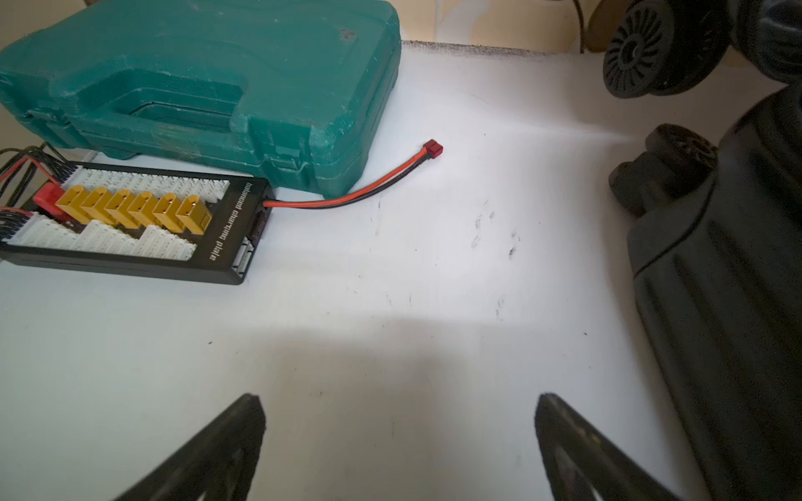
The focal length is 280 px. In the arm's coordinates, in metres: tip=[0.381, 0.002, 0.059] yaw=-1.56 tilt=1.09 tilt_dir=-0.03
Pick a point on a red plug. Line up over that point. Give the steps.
Red plug: pixel (432, 147)
Where the gripper would land: (393, 422)
Error right in the image ≈ 0.030 m
Error up in the image ≈ 0.178 m
Image right, in the arm's axes = (cos(yaw), sin(yaw)) = (cos(-1.56), sin(-1.56)) = (0.011, -1.000)
Image up, in the arm's axes = (-sin(yaw), cos(yaw)) = (1.000, 0.011)
Move = error right × image right + error up × image up = 0.030 × (0.011, -1.000) + 0.178 × (1.000, 0.011) = (0.178, -0.028) m
New position = tip + move = (0.381, 0.002) + (0.178, -0.028) = (0.559, -0.026) m
Length of the move = √(0.178² + (-0.028)²) = 0.180 m
Lined up already (within 0.02 m)? 0.180 ≥ 0.02, so no
